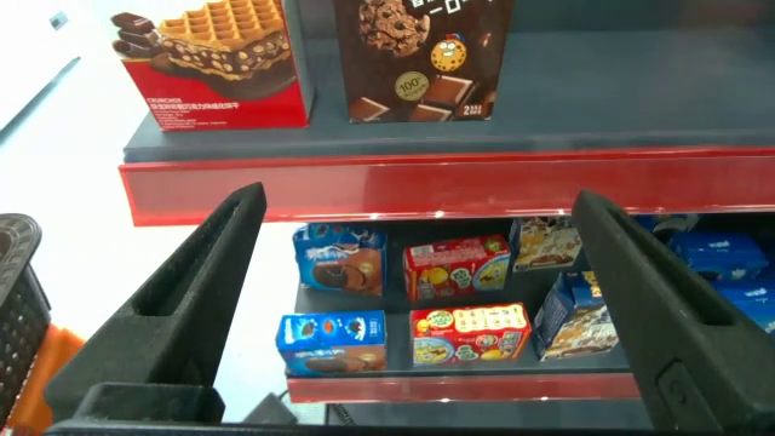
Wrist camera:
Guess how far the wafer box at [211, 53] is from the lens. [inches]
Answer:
Roughly 8.5 inches from the viewpoint.
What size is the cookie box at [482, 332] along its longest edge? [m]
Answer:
It comes to about 0.147 metres.
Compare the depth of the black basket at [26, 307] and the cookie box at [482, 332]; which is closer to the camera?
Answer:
Going with the black basket.
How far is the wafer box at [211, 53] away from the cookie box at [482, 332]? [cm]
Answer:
It comes to 41.9 centimetres.
